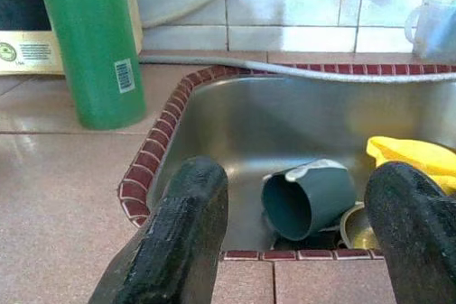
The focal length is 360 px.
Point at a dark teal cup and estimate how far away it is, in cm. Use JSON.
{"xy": [304, 199], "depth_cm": 41.8}
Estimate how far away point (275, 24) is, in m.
0.538
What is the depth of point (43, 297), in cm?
17.0
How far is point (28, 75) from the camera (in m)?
0.397
